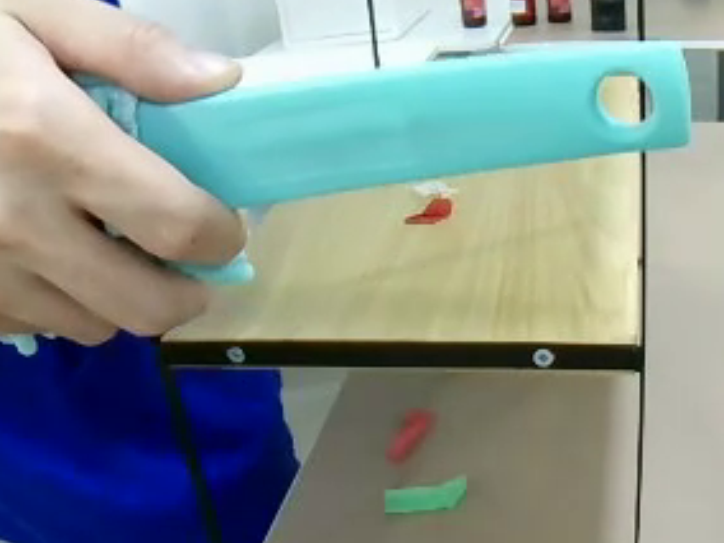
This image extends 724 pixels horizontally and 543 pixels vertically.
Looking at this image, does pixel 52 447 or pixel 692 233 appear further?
pixel 692 233

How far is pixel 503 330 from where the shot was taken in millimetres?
355

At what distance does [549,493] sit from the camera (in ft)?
1.644

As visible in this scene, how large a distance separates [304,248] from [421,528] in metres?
0.169

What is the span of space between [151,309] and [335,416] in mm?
385

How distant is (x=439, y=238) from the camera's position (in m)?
0.439

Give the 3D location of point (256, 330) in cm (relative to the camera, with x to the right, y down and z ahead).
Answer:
(-4.4, 2.4, 38.4)

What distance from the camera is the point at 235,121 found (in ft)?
0.744

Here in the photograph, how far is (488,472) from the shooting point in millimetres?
529

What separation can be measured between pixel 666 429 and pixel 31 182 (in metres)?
0.436

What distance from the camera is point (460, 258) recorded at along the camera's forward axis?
0.414 meters

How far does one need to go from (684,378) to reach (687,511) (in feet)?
0.446

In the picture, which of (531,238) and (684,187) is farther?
(684,187)

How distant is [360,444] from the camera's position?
57.4 centimetres

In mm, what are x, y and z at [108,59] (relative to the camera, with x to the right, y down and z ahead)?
(-64, -54, 224)

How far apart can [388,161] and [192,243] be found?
52mm

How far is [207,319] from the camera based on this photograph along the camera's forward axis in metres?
0.399

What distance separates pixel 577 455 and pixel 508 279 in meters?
0.185

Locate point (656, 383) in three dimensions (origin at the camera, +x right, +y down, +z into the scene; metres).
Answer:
(0.193, 0.071, 0.582)

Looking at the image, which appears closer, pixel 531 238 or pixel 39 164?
pixel 39 164

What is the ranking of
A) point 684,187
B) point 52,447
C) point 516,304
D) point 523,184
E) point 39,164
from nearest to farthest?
point 39,164 → point 516,304 → point 523,184 → point 52,447 → point 684,187

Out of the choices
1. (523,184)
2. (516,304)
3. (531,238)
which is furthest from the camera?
(523,184)

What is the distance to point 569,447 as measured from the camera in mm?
537
